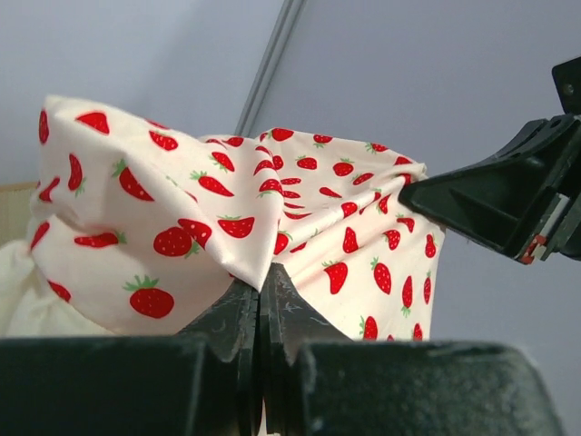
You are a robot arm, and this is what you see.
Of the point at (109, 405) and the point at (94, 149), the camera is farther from the point at (94, 149).
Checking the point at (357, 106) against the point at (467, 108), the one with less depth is the point at (467, 108).
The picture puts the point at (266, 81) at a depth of 0.846 m.
